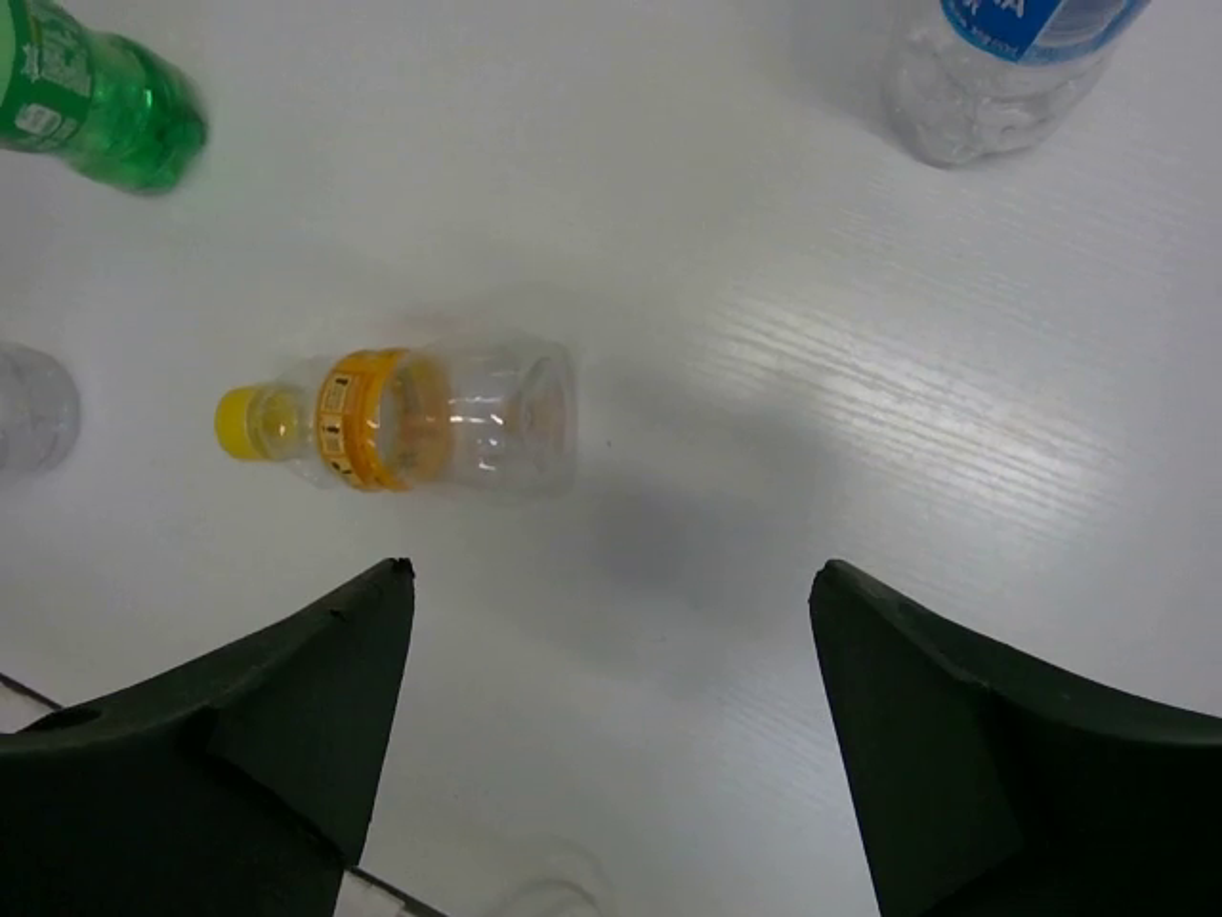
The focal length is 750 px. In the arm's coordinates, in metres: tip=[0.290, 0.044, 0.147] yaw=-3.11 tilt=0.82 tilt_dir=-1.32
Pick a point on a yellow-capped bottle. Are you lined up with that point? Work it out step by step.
Yellow-capped bottle: pixel (411, 421)
Spot straight below the gripper: (702, 496)
Gap right in the image: about -0.109 m
Gap up in the image: about 0.031 m
Image right, in the arm's axes = (cos(yaw), sin(yaw)) = (cos(-3.11), sin(-3.11)) = (-1.000, -0.032)
Image up, in the arm's axes = (-sin(yaw), cos(yaw)) = (0.032, -1.000)
Move = gap right * image right + gap up * image up = -0.109 * (-1.000, -0.032) + 0.031 * (0.032, -1.000) = (0.110, -0.028) m
Goal = tip + move = (0.290, 0.044) + (0.110, -0.028) = (0.400, 0.016) m
Distance to move = sqrt(0.110^2 + (-0.028)^2) = 0.114 m
Lined up (within 0.02 m)? 0.114 >= 0.02, so no
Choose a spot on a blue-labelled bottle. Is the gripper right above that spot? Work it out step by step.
Blue-labelled bottle: pixel (993, 77)
Spot straight below the gripper: (702, 496)
Gap right in the image: about 0.093 m
Gap up in the image: about 0.131 m
Image right, in the arm's axes = (cos(yaw), sin(yaw)) = (cos(-3.11), sin(-3.11)) = (-1.000, -0.032)
Image up, in the arm's axes = (-sin(yaw), cos(yaw)) = (0.032, -1.000)
Move = gap right * image right + gap up * image up = 0.093 * (-1.000, -0.032) + 0.131 * (0.032, -1.000) = (-0.089, -0.134) m
Goal = tip + move = (0.290, 0.044) + (-0.089, -0.134) = (0.201, -0.090) m
Distance to move = sqrt((-0.089)^2 + (-0.134)^2) = 0.161 m
Lined up (within 0.02 m)? 0.161 >= 0.02, so no
